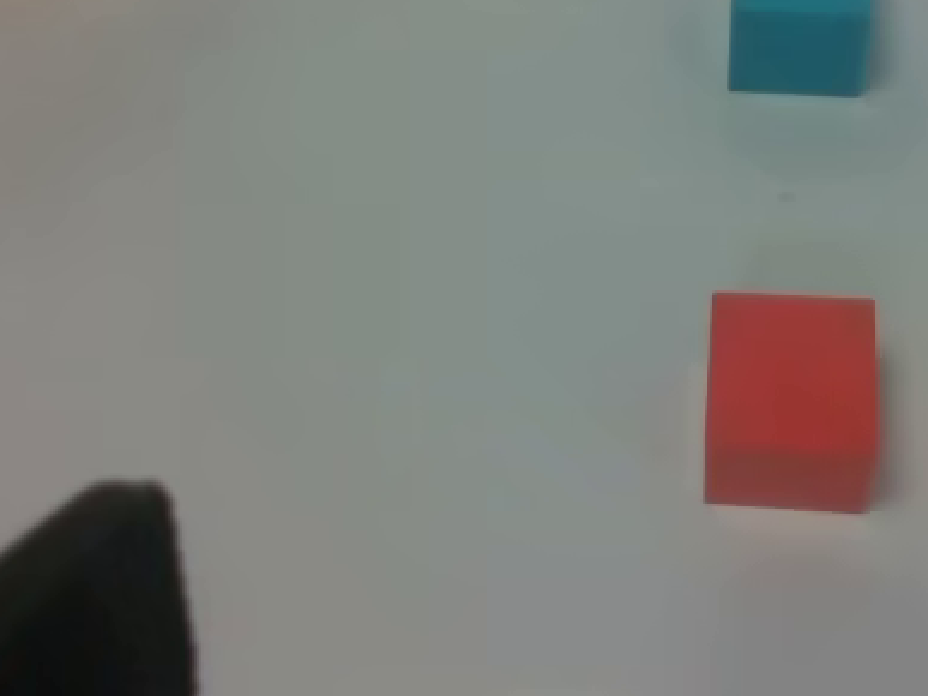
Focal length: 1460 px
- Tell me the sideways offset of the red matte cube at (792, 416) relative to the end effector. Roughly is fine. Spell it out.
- Right four centimetres.
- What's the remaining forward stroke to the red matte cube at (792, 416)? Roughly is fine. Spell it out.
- Nineteen centimetres.
